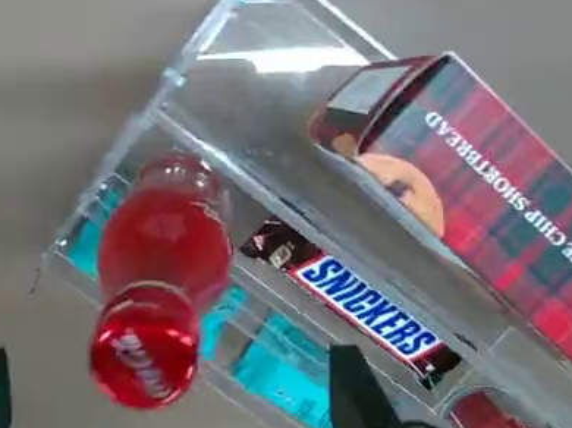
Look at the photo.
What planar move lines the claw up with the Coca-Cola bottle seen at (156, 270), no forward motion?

0.007m left; 0.014m up

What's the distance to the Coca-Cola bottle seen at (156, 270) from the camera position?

0.181m

